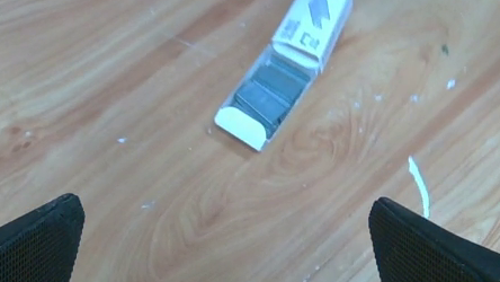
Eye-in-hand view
Question: Tool tip moves 17 centimetres along its heading. Still short of the small white box near (286, 70) afterwards?
Answer: No

Question: How far do the fingertips need to slide left or right to match up with the small white box near (286, 70)? No need to be exact. Answer in a sentence.
Answer: The off-center distance of the small white box near (286, 70) from the gripper centerline is 3 centimetres right.

